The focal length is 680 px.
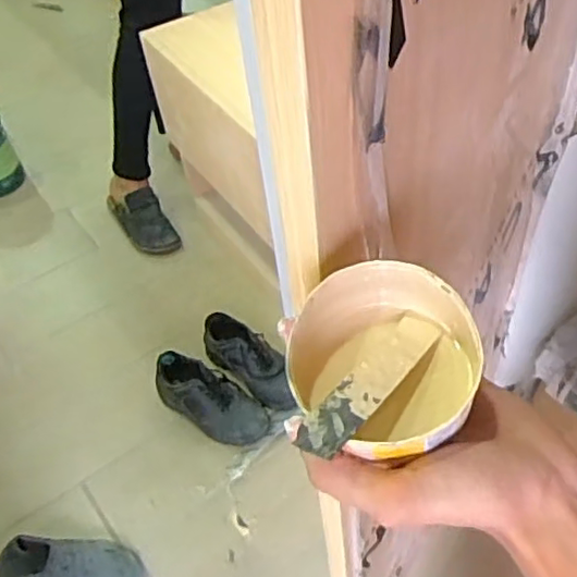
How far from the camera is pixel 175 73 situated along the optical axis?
54.03 inches

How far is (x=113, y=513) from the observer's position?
4.388 ft

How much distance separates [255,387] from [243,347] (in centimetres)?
9.1

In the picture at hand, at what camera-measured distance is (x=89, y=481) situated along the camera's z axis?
137.9 centimetres

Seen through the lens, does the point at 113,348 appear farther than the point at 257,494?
Yes

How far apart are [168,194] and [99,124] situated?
0.545 meters

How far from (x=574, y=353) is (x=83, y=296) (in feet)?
3.795

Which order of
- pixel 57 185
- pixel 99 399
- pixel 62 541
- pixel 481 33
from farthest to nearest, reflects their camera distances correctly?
pixel 57 185 > pixel 99 399 > pixel 62 541 > pixel 481 33

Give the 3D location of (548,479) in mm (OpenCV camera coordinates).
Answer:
(111, 82, 280)

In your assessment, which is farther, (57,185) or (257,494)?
(57,185)

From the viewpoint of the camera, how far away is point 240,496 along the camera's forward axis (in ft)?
4.399

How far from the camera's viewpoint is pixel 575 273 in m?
1.203

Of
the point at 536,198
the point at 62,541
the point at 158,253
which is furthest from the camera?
the point at 158,253

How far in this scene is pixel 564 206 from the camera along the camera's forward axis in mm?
1177

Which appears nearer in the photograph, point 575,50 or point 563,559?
point 563,559

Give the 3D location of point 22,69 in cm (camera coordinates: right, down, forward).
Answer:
(-88.3, -73.1, 238.5)

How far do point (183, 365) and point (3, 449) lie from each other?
1.242 feet

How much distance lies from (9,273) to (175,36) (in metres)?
0.738

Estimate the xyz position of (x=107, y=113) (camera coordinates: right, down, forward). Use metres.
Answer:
(-0.581, -0.564, 2.280)

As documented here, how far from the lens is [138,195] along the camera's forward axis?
181.2cm

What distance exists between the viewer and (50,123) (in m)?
2.215

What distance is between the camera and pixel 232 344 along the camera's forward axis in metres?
1.474

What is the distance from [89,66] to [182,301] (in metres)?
1.164
